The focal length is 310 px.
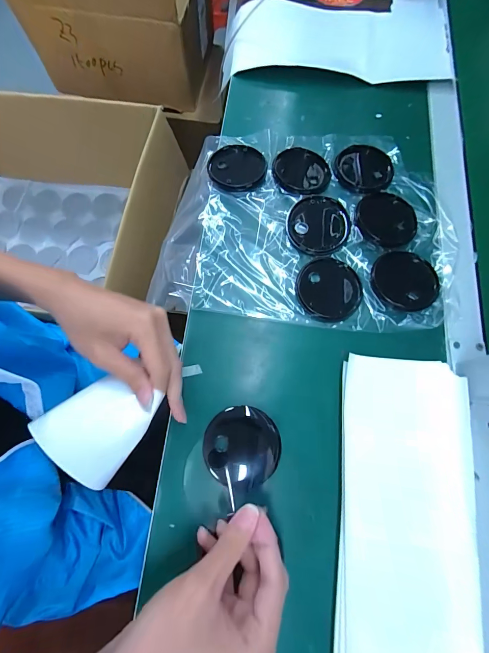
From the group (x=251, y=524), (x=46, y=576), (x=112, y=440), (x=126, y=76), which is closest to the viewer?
(x=251, y=524)

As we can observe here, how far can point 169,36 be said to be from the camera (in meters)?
0.723

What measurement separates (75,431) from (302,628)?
0.910ft

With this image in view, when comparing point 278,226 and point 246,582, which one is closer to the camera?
point 246,582

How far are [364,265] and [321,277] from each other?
55mm

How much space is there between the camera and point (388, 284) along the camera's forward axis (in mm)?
369

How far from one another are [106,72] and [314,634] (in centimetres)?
116.2

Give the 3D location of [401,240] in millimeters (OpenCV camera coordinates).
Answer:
(194, -107, 386)

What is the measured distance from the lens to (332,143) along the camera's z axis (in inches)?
17.05

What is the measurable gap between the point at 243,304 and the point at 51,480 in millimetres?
271

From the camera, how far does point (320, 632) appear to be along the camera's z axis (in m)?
0.284

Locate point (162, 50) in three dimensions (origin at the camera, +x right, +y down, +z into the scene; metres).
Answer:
(-0.199, -0.667, 0.755)

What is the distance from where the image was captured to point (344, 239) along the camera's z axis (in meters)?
0.381

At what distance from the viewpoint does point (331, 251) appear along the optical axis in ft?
1.245

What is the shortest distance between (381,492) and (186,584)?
0.204 metres

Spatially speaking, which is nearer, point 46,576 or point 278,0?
point 46,576

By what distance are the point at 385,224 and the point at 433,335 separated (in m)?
0.147

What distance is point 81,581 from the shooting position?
387mm

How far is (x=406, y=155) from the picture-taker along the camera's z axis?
44.8cm

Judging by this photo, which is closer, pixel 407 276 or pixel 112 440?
pixel 112 440

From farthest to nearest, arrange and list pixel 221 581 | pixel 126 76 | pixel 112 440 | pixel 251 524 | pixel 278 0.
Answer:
1. pixel 126 76
2. pixel 278 0
3. pixel 112 440
4. pixel 251 524
5. pixel 221 581

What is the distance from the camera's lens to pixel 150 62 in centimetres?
78.6

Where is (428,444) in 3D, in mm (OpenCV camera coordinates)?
(190, 121, 323)
